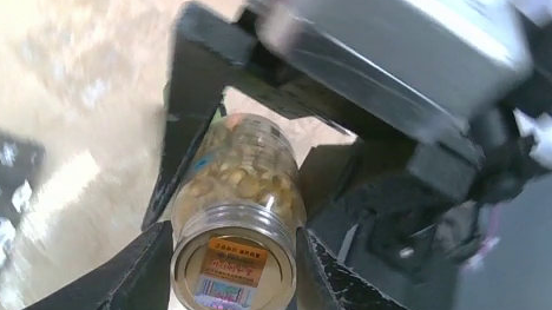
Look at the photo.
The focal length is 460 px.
Q1. Determine whether the bottle located at 240,213 is within 0.9 inches of the end-effector fingertips.
A1. yes

Q2. From the camera, how far is the lid located at 234,276? Roughly is fine.
A2. approximately 6 inches

